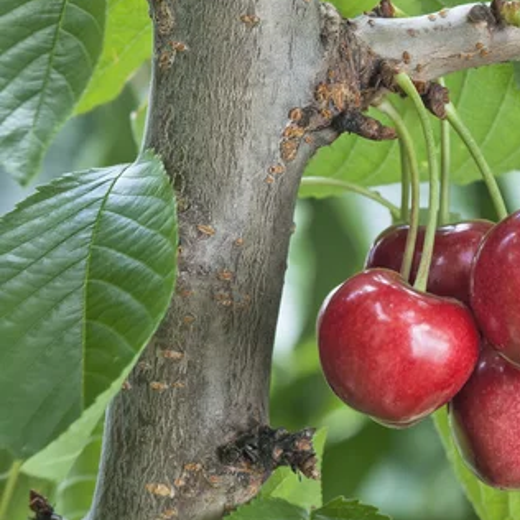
Estimate the actual length of the cherry stem seen at (431,180). [millimetres] Tell me briefly.
Answer:
Roughly 32 millimeters.
Find which of the cherry stem seen at (431,180) and the green leaf seen at (486,122) lies farther from the camera. Tell me briefly.
Answer:
The green leaf is the farther one.
Distance of the green leaf seen at (486,122) relative to the cherry stem seen at (431,180) (millimetres)? Tell me briefly.
Answer:
Around 63 millimeters.
